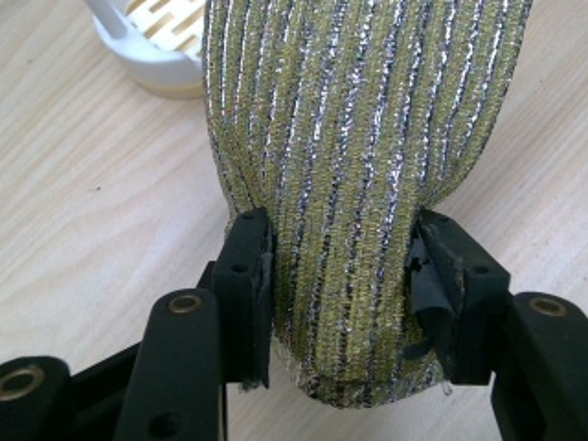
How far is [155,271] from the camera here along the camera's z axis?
168 mm

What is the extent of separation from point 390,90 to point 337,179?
0.070ft

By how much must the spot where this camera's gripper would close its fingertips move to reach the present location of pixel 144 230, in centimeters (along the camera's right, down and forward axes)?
(-7.7, -0.3, 5.9)

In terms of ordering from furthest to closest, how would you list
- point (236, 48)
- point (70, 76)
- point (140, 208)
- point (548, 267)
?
1. point (70, 76)
2. point (140, 208)
3. point (548, 267)
4. point (236, 48)

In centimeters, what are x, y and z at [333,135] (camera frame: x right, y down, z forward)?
(0.8, -1.8, 8.5)

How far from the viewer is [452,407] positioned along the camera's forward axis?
144mm

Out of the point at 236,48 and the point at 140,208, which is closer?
the point at 236,48

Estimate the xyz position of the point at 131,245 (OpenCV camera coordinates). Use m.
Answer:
(-0.069, 0.011, 0.171)

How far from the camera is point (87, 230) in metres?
0.175

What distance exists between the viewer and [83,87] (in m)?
0.193

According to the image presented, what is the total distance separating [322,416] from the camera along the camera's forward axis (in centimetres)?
14.7

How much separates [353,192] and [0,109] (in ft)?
0.635

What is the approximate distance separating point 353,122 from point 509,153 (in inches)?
4.46

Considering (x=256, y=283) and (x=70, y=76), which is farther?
(x=70, y=76)

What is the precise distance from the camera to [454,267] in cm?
7.7

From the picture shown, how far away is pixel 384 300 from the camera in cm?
8.7

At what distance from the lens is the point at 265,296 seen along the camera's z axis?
8.4cm

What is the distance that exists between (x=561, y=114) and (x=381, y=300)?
0.461ft

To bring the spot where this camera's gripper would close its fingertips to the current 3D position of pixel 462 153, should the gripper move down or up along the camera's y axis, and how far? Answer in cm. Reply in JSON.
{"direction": "up", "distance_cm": 2.2}

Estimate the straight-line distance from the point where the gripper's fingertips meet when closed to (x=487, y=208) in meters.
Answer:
0.082

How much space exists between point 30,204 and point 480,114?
0.185 meters

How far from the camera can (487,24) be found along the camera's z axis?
82mm

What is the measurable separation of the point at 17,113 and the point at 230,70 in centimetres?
15.0

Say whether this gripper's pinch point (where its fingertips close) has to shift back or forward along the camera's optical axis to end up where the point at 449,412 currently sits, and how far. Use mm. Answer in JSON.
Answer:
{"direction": "forward", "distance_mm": 30}

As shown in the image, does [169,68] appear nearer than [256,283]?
No

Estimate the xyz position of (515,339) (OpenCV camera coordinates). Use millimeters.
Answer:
(38, 20, 66)

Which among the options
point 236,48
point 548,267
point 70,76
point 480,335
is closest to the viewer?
point 480,335
